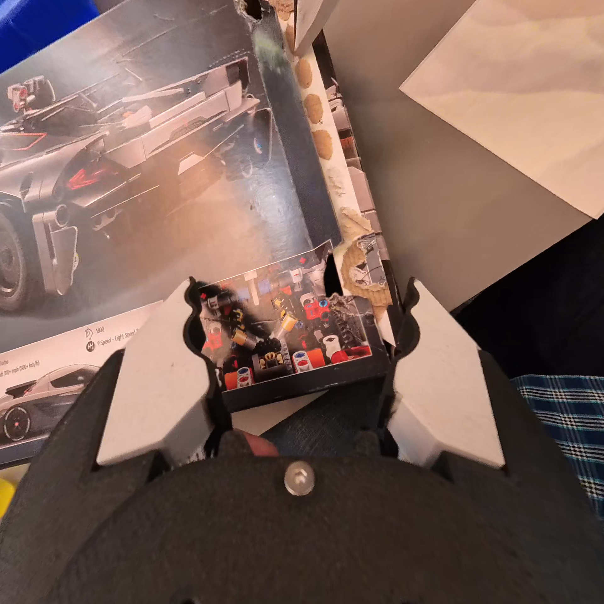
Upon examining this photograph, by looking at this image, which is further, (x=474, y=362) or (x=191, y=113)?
(x=191, y=113)

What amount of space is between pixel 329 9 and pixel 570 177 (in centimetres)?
17.8

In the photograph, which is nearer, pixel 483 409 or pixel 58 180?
pixel 483 409

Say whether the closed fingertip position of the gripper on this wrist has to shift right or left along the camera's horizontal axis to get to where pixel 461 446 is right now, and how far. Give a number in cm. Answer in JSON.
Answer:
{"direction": "right", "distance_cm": 3.6}

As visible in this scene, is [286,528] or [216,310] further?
[216,310]

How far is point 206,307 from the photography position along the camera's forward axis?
0.14 metres

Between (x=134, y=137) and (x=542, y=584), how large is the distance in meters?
0.23

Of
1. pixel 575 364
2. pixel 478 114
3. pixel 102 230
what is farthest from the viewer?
pixel 575 364

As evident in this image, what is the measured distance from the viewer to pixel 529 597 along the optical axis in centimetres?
3.6

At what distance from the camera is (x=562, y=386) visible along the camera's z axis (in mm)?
193

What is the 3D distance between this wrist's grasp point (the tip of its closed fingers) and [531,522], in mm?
126

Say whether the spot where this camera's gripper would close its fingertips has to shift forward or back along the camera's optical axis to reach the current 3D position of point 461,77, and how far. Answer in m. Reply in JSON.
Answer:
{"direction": "forward", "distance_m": 0.031}

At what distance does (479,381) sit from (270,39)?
0.20m

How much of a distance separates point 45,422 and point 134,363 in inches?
5.60

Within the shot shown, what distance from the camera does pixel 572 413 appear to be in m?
0.18

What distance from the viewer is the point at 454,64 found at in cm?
18.4

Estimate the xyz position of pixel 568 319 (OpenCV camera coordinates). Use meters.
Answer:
(0.236, 0.015, 0.225)

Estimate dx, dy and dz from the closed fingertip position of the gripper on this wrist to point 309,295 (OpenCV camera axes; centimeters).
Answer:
(0.4, 1.2, -2.1)

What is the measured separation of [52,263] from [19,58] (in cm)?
22.8

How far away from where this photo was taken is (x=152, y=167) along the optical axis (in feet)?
0.51

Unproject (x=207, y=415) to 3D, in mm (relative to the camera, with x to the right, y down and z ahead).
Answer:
(-26, 31, 69)

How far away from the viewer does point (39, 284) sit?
16.6 centimetres

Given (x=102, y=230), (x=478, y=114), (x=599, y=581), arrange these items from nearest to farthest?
1. (x=599, y=581)
2. (x=102, y=230)
3. (x=478, y=114)

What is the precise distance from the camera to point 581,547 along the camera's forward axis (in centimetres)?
4.4

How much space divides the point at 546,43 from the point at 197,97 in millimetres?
236

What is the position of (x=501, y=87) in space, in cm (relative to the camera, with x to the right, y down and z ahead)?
(14.0, -15.0, 17.7)

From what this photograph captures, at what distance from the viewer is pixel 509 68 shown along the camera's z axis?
177 mm
